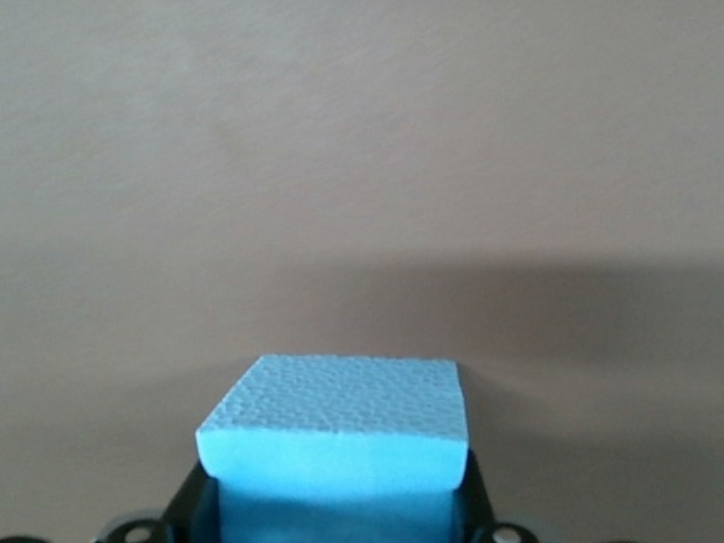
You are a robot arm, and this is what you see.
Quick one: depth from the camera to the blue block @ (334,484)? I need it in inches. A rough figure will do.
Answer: Roughly 5 in from the viewpoint.
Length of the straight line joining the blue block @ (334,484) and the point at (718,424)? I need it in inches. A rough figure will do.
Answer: That's roughly 5 in.
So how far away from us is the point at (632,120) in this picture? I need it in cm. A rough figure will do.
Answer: Roughly 17 cm from the viewpoint.
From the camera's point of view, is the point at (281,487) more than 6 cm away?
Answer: Yes.
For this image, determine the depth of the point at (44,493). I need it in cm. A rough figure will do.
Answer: It's roughly 20 cm from the lens.
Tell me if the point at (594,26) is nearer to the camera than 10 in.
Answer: Yes.
